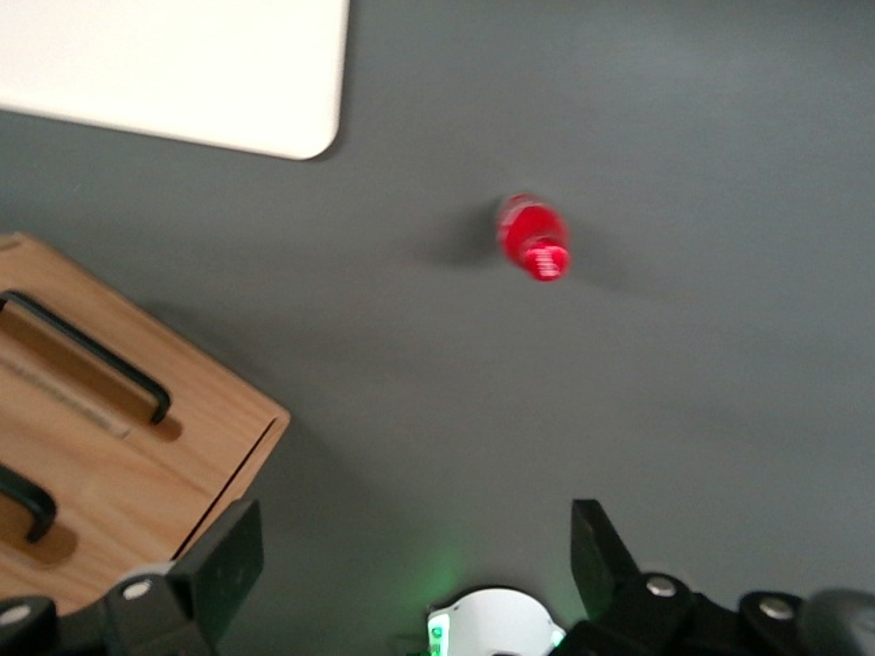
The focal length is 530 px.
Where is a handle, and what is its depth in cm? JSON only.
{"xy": [17, 485], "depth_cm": 32.7}
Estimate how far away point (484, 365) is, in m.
0.587
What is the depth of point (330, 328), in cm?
57.9
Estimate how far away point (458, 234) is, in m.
0.534
